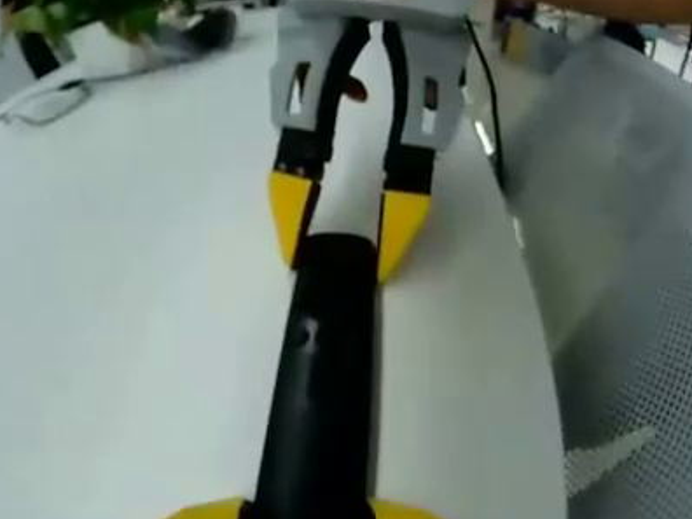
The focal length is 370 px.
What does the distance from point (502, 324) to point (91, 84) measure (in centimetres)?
79.2

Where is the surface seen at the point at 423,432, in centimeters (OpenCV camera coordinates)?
(3.4, 7.0, 14.0)

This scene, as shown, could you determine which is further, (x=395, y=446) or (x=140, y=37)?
(x=140, y=37)

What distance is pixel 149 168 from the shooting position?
0.282 meters

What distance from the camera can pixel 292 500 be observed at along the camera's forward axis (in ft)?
0.323

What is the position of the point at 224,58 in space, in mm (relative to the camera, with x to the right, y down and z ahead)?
(-202, -366, 566)

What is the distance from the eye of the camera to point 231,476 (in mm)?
120

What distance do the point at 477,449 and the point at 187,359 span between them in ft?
0.449

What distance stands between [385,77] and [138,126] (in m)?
0.322

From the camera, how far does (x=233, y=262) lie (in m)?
0.202

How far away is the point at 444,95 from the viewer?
0.166 metres

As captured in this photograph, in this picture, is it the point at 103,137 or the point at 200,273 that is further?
the point at 103,137

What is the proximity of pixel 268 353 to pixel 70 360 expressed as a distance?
4.26 inches

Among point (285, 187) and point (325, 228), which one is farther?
point (325, 228)

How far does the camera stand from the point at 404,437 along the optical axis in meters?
0.138

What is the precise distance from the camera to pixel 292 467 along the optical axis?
107 millimetres

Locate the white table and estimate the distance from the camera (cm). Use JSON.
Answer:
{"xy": [48, 338], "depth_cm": 15.6}

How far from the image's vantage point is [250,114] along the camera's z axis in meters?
0.359

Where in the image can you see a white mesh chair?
(677, 390)
